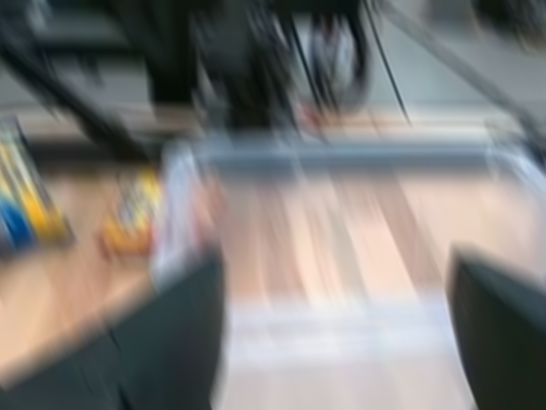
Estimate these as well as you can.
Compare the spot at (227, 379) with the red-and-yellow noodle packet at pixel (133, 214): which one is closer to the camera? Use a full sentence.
Of the spot at (227, 379) and the red-and-yellow noodle packet at pixel (133, 214), the lower depth value goes to the spot at (227, 379).
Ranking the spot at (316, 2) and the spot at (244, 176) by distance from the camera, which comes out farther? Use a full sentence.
Depth comparison of the spot at (316, 2) and the spot at (244, 176): the farther is the spot at (316, 2).
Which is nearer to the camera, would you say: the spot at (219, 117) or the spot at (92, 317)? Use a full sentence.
In the comparison between the spot at (219, 117) and the spot at (92, 317), the closer to the camera is the spot at (92, 317).
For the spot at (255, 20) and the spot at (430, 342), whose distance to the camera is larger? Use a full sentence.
Between the spot at (255, 20) and the spot at (430, 342), the object deeper in the scene is the spot at (255, 20).
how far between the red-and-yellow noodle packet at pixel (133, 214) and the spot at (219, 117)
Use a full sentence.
The distance of the red-and-yellow noodle packet at pixel (133, 214) from the spot at (219, 117) is about 18.5 cm.
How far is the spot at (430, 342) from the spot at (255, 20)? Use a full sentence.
The 3D distance between the spot at (430, 342) and the spot at (255, 20) comes to 42.8 cm.
